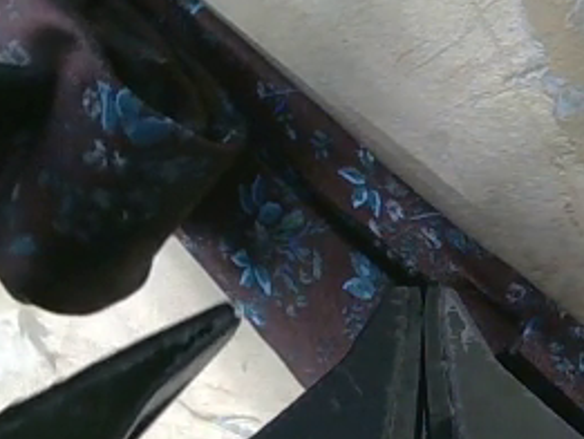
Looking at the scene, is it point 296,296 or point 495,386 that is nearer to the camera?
point 495,386

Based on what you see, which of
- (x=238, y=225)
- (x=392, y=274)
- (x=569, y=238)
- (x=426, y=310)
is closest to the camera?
(x=426, y=310)

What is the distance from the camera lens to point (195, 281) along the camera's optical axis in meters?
0.234

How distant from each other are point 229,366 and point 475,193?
9.6 cm

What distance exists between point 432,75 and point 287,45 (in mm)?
37

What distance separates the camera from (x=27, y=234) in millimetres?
179

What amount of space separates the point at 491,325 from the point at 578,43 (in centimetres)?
5.4

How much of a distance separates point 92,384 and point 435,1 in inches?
3.46

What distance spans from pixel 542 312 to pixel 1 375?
0.226m

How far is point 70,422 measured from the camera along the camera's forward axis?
0.420 feet

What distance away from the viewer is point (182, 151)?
0.166 meters

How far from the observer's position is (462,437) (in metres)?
0.083

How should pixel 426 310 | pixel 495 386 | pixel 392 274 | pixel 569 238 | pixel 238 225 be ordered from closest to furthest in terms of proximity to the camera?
pixel 495 386 → pixel 426 310 → pixel 569 238 → pixel 392 274 → pixel 238 225

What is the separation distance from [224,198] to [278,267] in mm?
20

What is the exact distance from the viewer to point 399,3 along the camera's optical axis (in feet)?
0.542

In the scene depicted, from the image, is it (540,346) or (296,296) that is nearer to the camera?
(540,346)

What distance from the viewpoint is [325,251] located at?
0.594 ft

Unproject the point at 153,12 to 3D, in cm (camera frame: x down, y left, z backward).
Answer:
(-4.7, 3.1, -20.6)

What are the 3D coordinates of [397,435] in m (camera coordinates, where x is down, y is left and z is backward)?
(0.021, -0.010, -0.086)

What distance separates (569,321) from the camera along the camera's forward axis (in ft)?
0.517

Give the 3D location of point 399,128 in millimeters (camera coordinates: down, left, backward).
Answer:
(-18, -22, -174)

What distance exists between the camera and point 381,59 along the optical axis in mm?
172

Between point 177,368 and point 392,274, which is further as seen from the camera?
point 392,274
